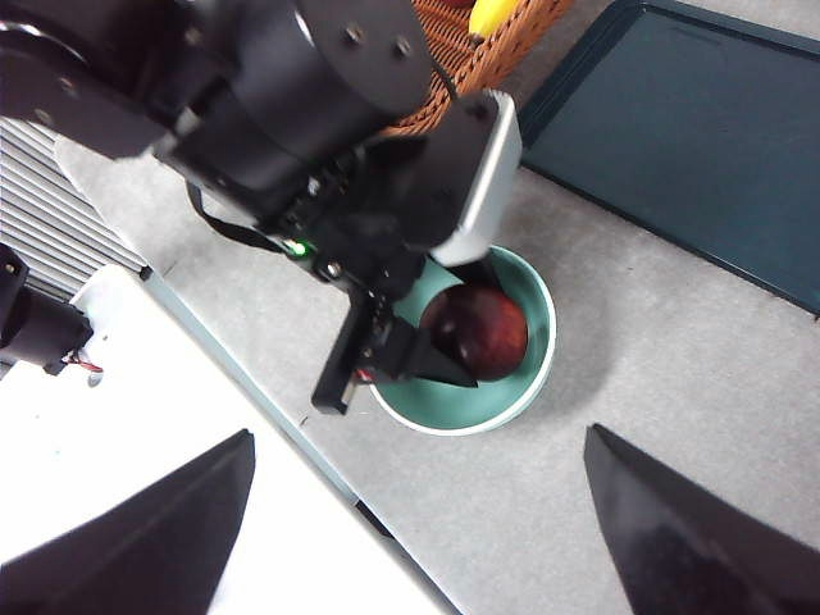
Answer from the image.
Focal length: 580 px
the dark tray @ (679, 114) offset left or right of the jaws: 178 mm to the right
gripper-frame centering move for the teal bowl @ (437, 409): 10 mm to the right, 117 mm down
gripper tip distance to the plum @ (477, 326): 199 mm
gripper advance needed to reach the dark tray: 315 mm
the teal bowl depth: 357 mm
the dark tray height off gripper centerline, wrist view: 50 mm up
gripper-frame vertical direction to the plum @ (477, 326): down
